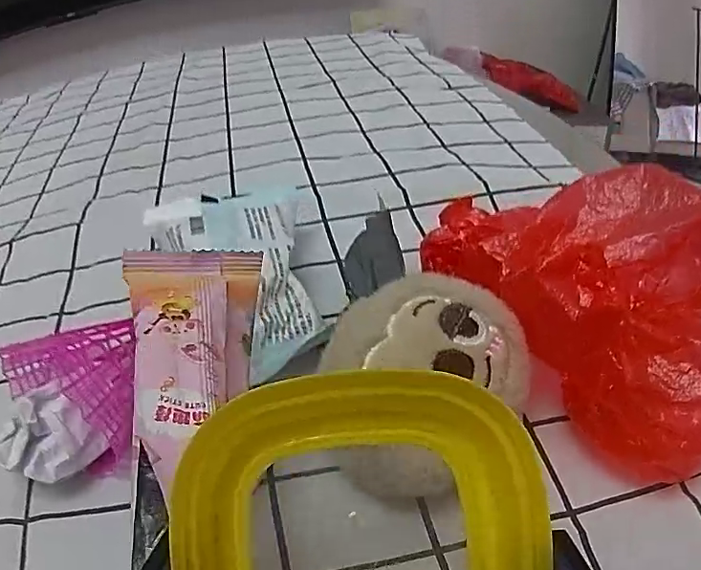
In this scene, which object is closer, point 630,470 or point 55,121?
point 630,470

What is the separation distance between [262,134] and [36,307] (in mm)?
210

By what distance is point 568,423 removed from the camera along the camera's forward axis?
0.20 metres

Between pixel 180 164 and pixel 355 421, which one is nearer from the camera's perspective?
pixel 355 421

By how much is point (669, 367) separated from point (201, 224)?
0.19 metres

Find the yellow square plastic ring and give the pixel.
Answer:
(361, 560)

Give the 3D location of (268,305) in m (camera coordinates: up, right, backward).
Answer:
(-0.008, -0.032, -0.226)

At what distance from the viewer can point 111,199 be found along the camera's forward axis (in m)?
0.35

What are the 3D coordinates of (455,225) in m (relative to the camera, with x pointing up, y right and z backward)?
(0.026, 0.044, -0.245)

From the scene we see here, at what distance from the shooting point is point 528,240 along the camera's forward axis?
7.62 inches

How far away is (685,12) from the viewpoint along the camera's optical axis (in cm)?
125.4

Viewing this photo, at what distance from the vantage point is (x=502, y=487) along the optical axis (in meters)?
0.11

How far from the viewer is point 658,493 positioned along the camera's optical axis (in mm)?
174

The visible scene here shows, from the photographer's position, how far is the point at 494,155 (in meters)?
0.38

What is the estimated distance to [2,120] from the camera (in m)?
0.53

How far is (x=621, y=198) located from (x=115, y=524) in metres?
0.21

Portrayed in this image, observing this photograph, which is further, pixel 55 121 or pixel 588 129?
pixel 588 129

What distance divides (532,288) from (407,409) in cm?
8.7
